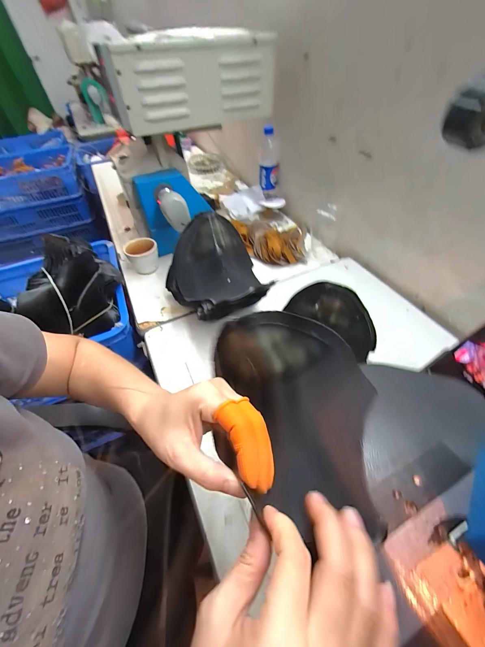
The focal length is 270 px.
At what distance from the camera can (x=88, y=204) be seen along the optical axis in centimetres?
140.2

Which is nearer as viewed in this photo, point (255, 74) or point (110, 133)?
point (255, 74)

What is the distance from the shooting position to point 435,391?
259mm

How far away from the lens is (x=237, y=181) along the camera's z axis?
108.3 cm

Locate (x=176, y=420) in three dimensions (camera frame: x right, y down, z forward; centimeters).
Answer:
(-5.0, 7.3, 20.3)

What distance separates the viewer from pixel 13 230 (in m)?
1.324

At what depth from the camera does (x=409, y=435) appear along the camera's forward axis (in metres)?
0.239

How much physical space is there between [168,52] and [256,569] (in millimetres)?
704

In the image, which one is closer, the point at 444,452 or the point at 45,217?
the point at 444,452

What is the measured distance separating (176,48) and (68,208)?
3.899ft

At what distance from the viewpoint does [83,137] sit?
166.7 centimetres

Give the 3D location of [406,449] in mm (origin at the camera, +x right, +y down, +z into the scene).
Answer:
(142, 109, 232)

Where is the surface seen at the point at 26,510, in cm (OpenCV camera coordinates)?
(-17.4, 15.0, 21.5)

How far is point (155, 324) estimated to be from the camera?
588mm

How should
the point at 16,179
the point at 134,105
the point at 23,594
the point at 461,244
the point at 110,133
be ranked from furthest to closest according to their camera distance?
the point at 110,133, the point at 16,179, the point at 134,105, the point at 461,244, the point at 23,594

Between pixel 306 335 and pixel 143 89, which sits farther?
pixel 143 89

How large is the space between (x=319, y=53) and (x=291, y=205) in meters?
0.381

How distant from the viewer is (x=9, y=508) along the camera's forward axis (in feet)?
0.689

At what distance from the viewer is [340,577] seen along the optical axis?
0.439 ft

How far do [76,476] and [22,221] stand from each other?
60.76 inches

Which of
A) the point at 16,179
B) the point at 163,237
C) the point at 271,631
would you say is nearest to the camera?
the point at 271,631

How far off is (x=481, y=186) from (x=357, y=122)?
0.253 m

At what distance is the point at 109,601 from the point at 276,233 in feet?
2.333
